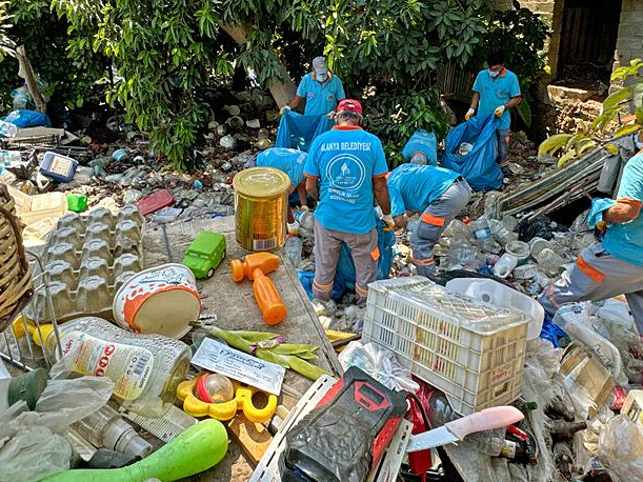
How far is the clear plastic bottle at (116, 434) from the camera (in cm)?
142.3
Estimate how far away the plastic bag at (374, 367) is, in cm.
222.7
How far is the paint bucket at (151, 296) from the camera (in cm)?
178.5
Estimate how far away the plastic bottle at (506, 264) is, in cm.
451.2
